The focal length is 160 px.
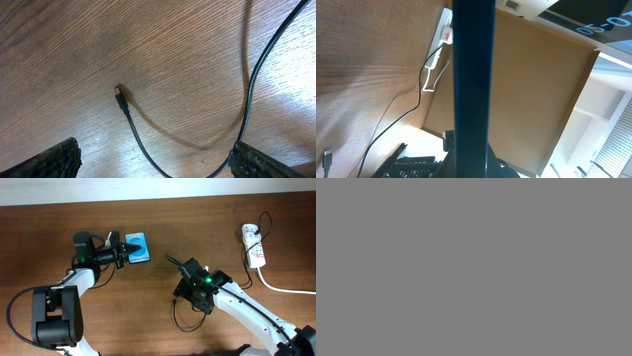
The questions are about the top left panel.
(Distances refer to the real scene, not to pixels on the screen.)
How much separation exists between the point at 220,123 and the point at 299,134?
0.082 meters

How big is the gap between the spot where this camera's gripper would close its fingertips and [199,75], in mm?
94

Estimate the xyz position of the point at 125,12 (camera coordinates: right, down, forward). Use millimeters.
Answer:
(-30, -72, 150)

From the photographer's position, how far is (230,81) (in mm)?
160

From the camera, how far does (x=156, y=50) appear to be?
0.523ft

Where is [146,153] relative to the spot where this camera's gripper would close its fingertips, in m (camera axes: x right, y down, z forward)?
(-0.013, 0.045, 0.103)

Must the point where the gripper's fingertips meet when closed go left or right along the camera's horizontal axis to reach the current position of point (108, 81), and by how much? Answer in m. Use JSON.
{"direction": "left", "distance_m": 0.054}

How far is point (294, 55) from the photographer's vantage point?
0.142m

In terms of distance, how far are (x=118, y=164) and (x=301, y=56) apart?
0.248 meters

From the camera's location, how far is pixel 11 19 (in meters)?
0.170

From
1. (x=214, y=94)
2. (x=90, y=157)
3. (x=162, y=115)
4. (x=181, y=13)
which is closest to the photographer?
(x=181, y=13)

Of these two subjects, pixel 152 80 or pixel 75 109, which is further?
pixel 75 109

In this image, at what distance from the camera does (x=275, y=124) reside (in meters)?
0.171

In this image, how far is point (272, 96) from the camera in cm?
16.0

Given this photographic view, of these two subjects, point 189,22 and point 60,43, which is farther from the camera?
point 60,43

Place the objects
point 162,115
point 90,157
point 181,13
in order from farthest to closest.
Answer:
point 90,157 → point 162,115 → point 181,13

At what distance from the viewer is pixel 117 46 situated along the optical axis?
0.538 ft

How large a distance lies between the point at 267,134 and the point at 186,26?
148 mm

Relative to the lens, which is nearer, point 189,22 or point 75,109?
point 189,22

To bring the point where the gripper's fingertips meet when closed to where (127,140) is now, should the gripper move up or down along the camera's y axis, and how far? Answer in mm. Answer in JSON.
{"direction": "down", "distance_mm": 35}

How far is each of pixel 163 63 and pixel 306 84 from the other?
137mm

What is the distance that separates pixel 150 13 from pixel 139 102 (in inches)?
3.71

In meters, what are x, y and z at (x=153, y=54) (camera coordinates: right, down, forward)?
(-0.003, -0.035, 0.161)

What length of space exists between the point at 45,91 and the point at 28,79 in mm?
25

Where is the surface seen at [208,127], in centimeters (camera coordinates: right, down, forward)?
(6.0, 4.5, 18.6)

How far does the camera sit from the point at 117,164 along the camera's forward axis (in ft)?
0.766

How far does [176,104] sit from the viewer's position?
179 millimetres
